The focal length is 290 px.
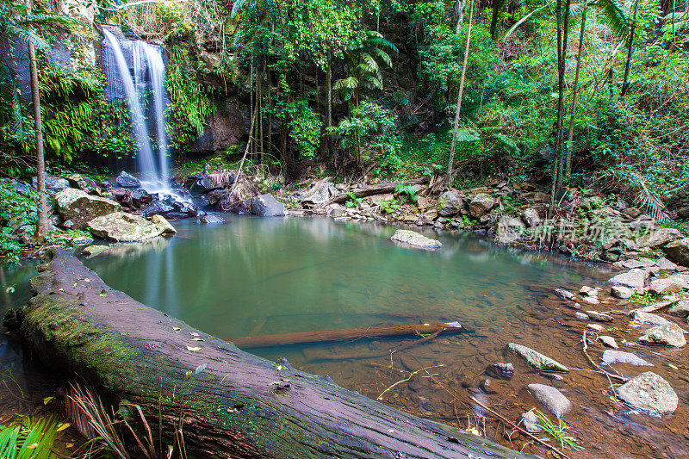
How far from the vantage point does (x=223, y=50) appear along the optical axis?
45.4 feet

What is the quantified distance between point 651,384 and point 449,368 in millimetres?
1328

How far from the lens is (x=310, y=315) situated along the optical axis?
3.42 meters

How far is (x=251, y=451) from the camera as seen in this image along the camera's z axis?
3.82 feet

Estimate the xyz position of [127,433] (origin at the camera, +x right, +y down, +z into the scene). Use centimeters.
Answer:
(-104, 98, 138)

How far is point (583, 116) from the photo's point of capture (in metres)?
7.58

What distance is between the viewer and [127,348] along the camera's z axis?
1.74 metres

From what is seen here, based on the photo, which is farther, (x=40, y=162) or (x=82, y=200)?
(x=82, y=200)

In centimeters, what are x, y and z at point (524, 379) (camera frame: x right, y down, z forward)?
(141, 117, 226)

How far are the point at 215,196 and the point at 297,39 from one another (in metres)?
7.36

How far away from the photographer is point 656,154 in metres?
6.44

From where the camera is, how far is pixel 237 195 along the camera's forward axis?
12.8m

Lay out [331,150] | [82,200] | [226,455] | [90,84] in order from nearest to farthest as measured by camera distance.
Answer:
[226,455] < [82,200] < [90,84] < [331,150]

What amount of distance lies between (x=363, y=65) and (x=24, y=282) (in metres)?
13.2

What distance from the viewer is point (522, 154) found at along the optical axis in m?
9.85

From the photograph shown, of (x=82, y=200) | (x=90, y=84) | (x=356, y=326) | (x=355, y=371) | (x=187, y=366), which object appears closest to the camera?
(x=187, y=366)

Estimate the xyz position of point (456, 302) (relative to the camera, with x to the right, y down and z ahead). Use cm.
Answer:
(152, 99, 391)

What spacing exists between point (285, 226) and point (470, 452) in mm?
9253

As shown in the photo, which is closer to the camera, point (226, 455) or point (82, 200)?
point (226, 455)

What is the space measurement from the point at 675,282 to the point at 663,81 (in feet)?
20.3

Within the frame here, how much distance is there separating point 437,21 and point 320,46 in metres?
5.97

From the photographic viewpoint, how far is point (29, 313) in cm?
245
